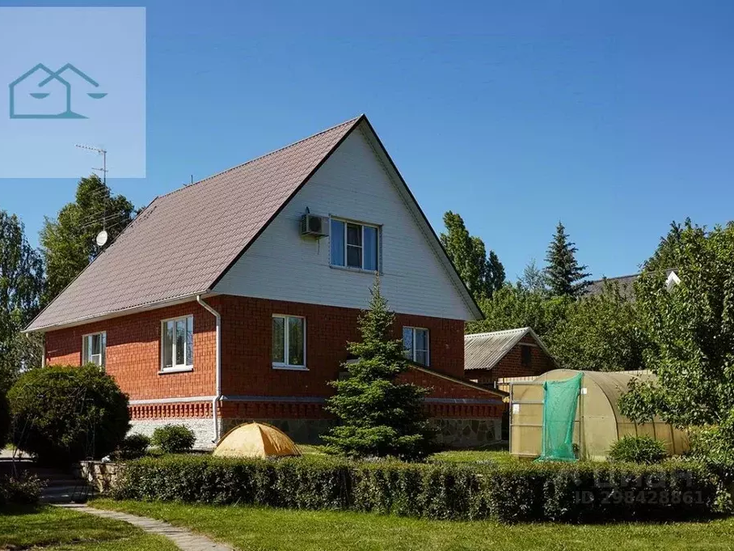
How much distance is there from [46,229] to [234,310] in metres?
32.2

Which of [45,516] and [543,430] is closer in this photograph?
[45,516]

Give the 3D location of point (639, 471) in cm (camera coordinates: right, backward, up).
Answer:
(428, -1285, -307)

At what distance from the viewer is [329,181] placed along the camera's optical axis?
24.8 metres

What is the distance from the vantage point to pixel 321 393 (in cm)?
2391

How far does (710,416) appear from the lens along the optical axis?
13910 mm

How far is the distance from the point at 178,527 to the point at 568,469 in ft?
20.4

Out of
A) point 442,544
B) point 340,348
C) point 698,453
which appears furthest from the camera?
point 340,348

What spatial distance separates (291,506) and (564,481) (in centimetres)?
489

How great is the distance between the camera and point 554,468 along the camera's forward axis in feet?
40.9

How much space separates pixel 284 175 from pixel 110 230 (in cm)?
2702

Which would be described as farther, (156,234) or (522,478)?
(156,234)

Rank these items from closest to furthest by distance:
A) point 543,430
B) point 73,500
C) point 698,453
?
point 698,453, point 73,500, point 543,430

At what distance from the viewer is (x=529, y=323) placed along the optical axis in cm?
5033

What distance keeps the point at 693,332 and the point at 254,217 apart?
1350 cm

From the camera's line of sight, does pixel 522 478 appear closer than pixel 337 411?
Yes

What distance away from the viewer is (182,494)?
613 inches

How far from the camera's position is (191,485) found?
50.8 feet

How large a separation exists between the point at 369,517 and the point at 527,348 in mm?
26555

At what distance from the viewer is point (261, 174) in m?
26.9

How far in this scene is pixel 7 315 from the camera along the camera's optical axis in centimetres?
4396

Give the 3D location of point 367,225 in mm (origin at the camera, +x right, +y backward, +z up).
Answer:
(13, -25971, 1582)

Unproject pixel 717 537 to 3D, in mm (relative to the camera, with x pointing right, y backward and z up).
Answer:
(4816, -11245, -3600)
